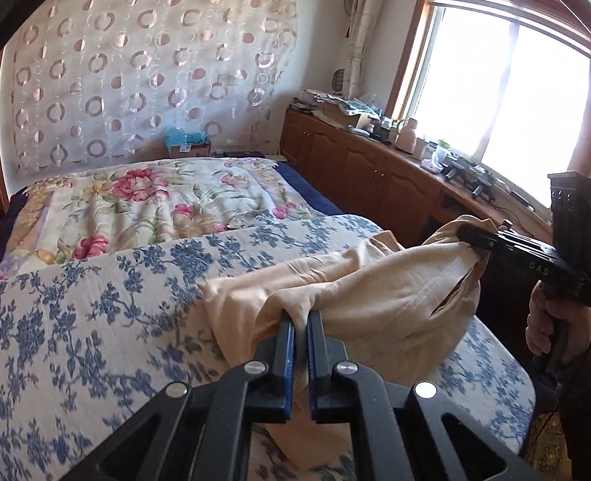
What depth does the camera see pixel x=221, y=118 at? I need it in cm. 175.2 cm or so.
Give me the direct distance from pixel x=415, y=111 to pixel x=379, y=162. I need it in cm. approx 68.9 cm
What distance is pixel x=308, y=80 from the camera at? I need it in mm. 1940 mm.
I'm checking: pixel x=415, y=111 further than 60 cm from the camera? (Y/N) Y.
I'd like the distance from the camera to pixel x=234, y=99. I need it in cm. About 170.9 cm.
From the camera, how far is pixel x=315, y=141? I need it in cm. About 181.9 cm.
